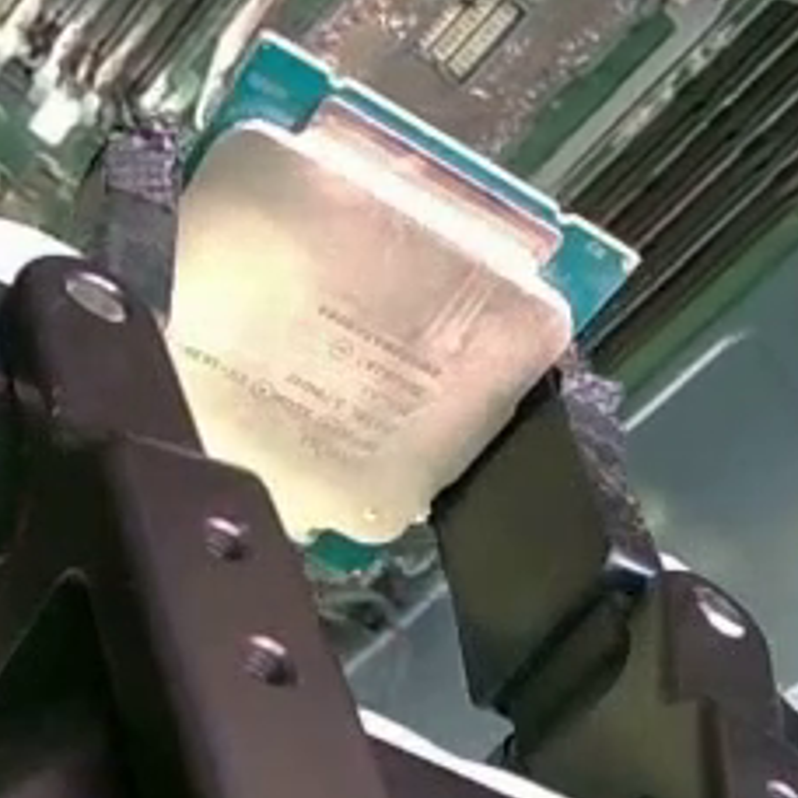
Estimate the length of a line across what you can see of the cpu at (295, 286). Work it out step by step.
Physical size ≈ 4.2 cm
Endpoints: (175, 212), (508, 419)
Apparent size = √((508 − 175)² + (419 − 212)²) = 392 px
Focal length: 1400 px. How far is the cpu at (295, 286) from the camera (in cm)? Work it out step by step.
Depth = focal length × physical size / apparent size = 1400 × 4.2 / 392 = 15.0 cm
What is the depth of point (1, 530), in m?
0.110
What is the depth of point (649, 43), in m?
0.280
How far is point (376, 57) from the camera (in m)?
0.282
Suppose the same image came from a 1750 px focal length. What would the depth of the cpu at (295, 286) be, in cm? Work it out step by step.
Depth = focal length × physical size / apparent size = 1750 × 4.2 / 392 = 18.8 cm
